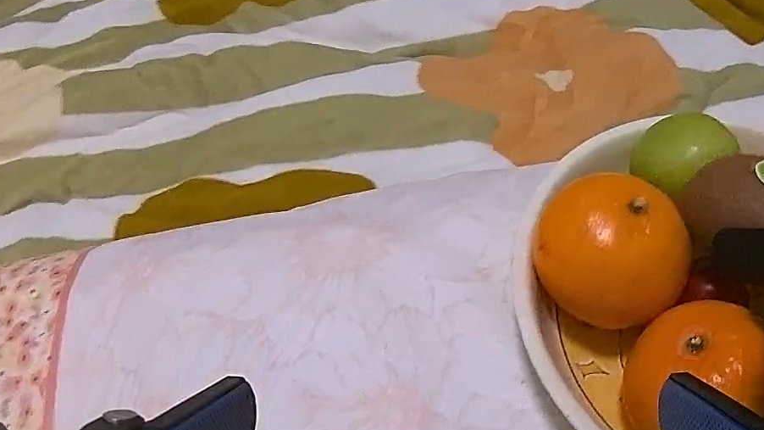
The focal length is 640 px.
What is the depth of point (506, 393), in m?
0.243
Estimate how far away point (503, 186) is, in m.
0.327
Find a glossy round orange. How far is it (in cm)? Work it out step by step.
Pixel: (611, 240)
Edges: (538, 223), (686, 277)
Span in pixels = √((686 − 538)² + (277 − 223)²) = 158 px
Real span ≈ 6.0 cm
Distance = focal length × real span ÷ span in pixels = 640 × 6.0 ÷ 158 = 24.3 cm
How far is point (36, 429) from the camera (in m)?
0.229
